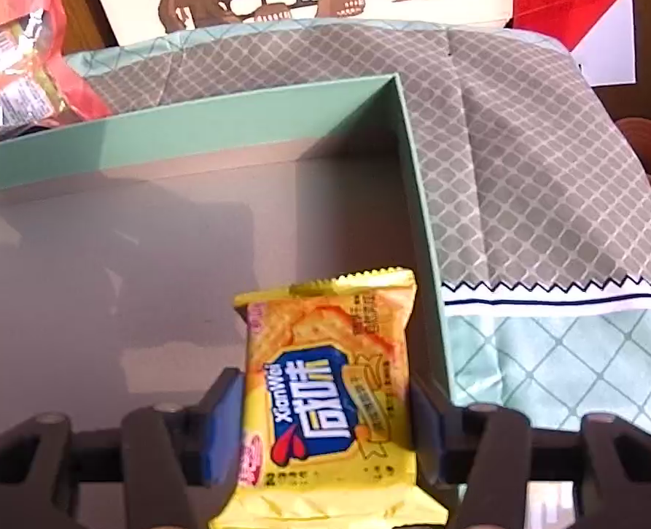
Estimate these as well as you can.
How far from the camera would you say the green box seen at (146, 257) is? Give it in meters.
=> Close to 0.301 m.
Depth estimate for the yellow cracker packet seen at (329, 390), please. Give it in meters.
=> It's about 0.125 m away.
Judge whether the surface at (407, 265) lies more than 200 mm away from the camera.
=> Yep
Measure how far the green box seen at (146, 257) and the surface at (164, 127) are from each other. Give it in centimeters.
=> Around 7.8 cm.
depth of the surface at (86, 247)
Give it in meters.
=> Somewhere near 0.312 m.
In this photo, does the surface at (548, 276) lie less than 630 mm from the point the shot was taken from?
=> Yep
